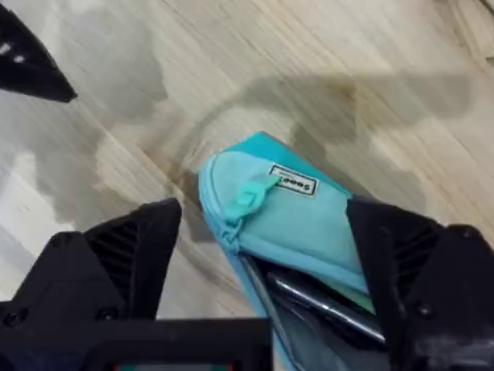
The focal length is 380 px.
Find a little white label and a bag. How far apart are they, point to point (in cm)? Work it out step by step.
Little white label: at (295, 181), depth ~ 25.1 cm
Bag: at (273, 202), depth ~ 23.0 cm
Gap across the image ~ 2.0 cm
Depth gap = 25.1 - 23.0 = 2.1 cm
Distance = sqrt(gap across the image**2 + depth gap**2) = sqrt(2.0**2 + 2.1**2) = 2.9 cm
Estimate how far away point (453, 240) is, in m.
0.14
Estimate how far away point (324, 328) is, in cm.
26.8
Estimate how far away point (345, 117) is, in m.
0.28
